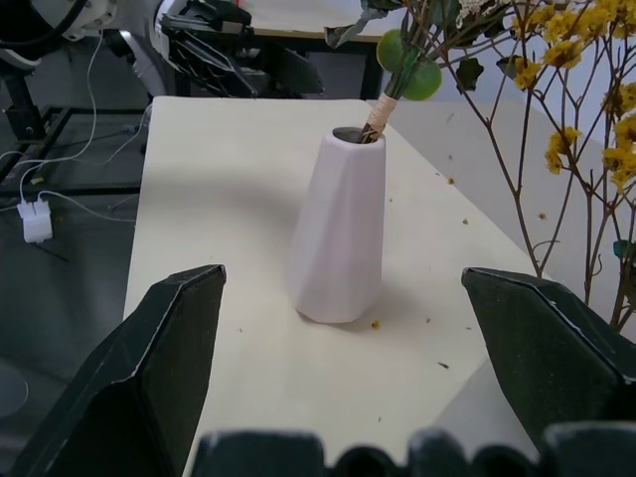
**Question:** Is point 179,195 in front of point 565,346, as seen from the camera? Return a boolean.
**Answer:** False

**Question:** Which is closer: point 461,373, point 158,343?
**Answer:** Point 158,343

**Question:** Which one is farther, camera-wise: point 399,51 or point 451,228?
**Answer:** Point 451,228

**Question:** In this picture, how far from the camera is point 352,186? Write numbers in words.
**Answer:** Twenty-five centimetres

